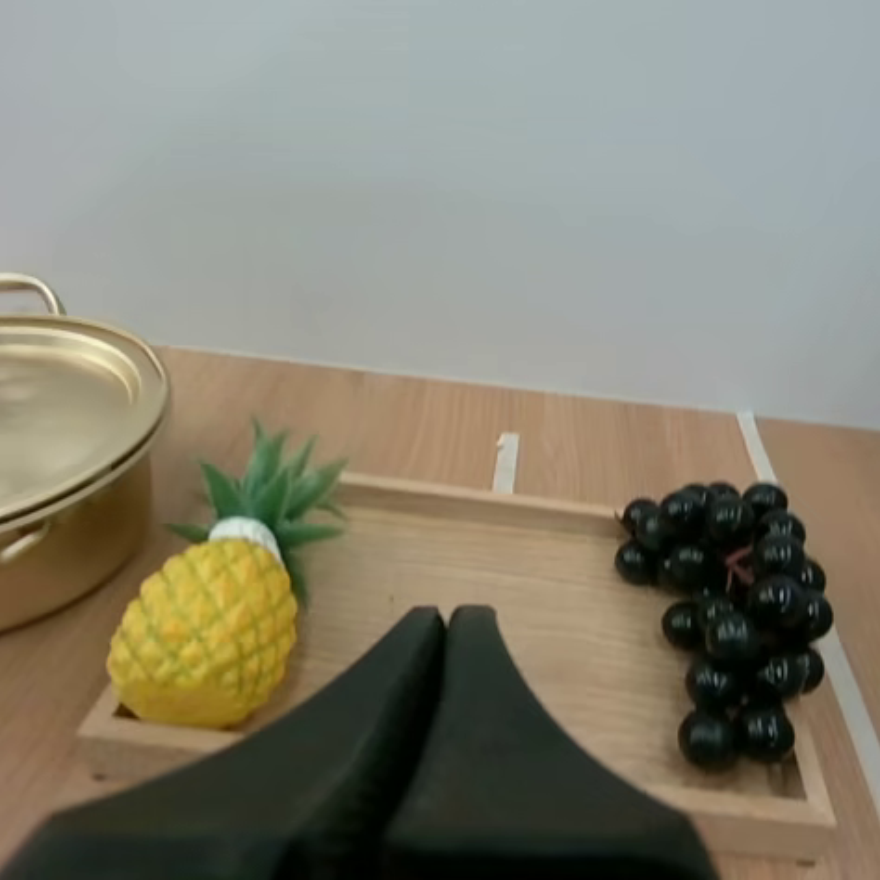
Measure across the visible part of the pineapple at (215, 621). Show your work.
True span: about 12.5 cm
Opposite edges: (165, 722), (302, 448)
Span in pixels = sqrt((302 - 165)^2 + (722 - 448)^2) = 306 px
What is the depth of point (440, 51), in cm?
39.7
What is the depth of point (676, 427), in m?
0.490
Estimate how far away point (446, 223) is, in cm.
45.2
